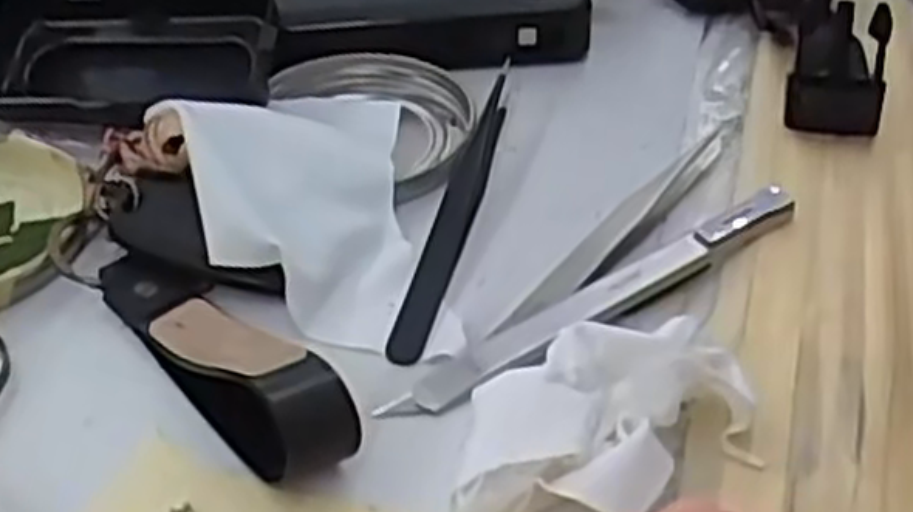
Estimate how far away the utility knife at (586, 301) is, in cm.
32.1
